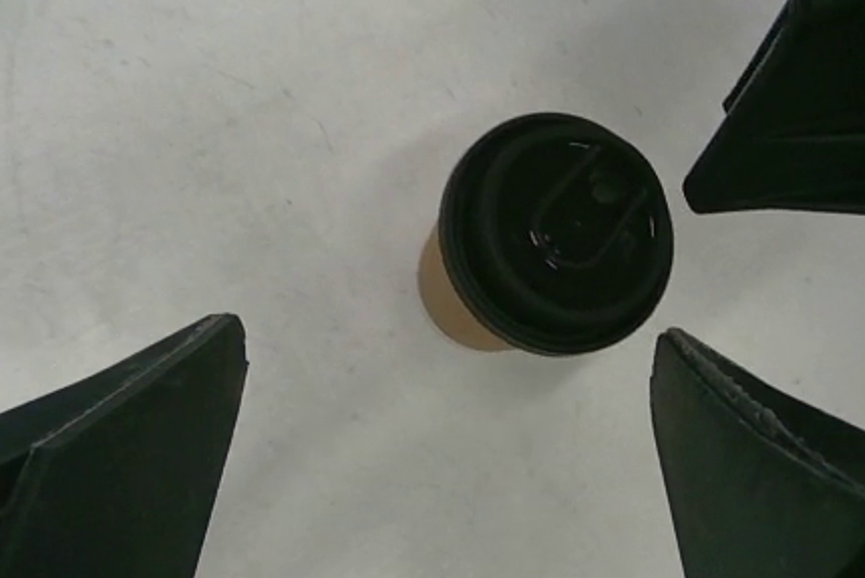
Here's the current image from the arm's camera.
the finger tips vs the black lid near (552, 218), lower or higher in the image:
lower
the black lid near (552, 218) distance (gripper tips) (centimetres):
13
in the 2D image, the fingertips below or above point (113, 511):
above
